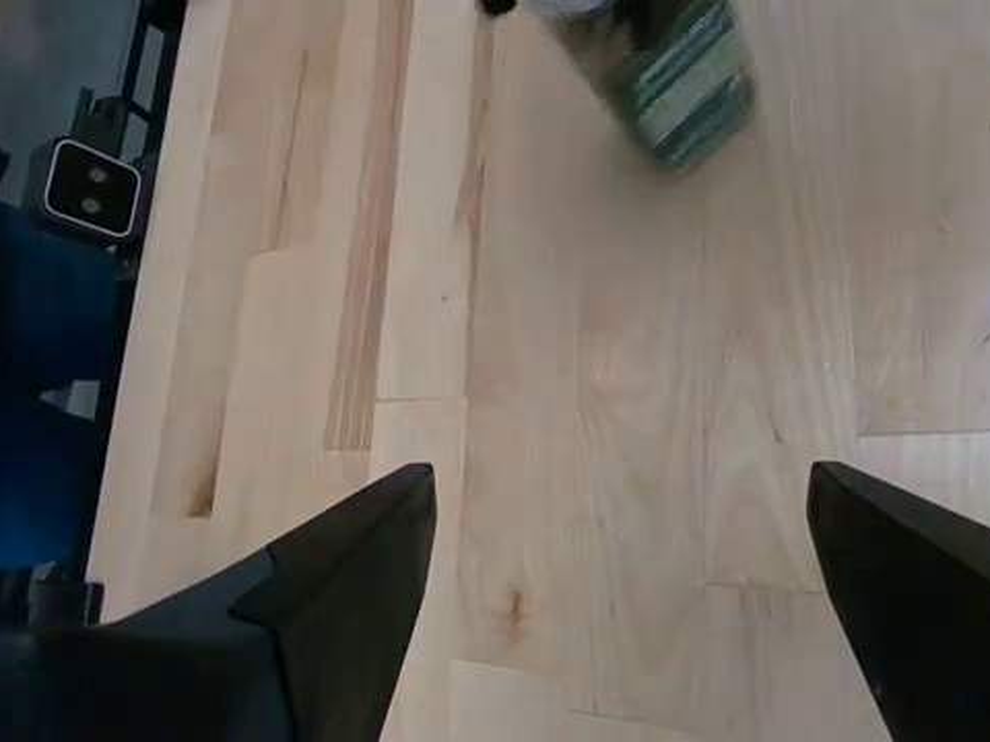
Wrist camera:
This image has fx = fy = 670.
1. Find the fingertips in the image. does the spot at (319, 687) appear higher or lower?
lower
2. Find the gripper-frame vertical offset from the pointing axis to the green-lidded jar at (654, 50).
7.4 cm up
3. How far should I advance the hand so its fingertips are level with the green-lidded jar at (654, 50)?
approximately 9.9 cm
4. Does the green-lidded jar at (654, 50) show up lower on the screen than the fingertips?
no
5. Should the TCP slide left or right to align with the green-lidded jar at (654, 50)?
right
